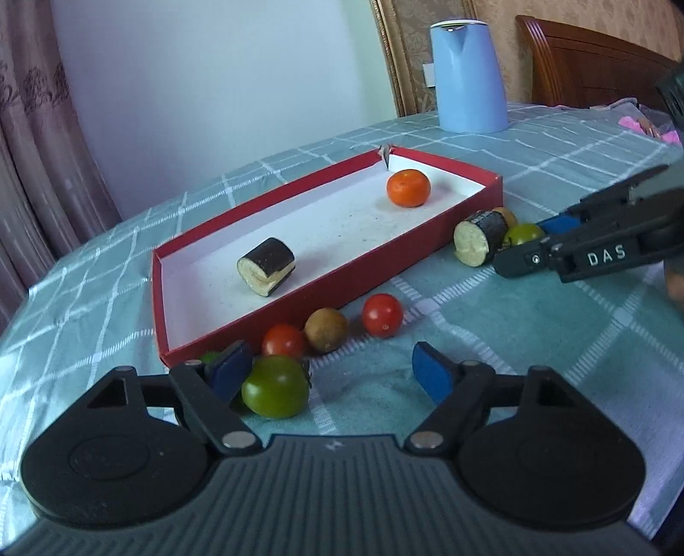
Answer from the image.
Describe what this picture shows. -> A gripper reaches over a checked tablecloth where small round fruits and dark-skinned cut pieces lie in and around a red-rimmed white tray, with a light blue jug further back.
What distance is the brown fruit at pixel (x=326, y=330) from the camera at (centimetres)? Use a full sentence. -> The distance from the camera to the brown fruit at pixel (x=326, y=330) is 18.3 cm.
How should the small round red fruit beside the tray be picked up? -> Close the fingers gently around its sides so it isn't squashed and doesn't roll away.
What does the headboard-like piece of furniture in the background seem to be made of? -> Dark brown wood
